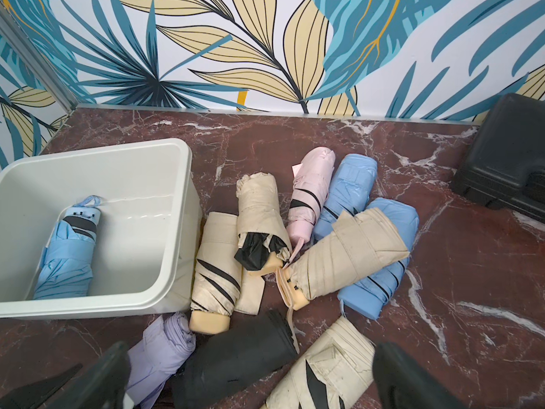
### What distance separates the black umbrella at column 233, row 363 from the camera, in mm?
309 millimetres

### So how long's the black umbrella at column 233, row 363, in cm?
15.8 centimetres

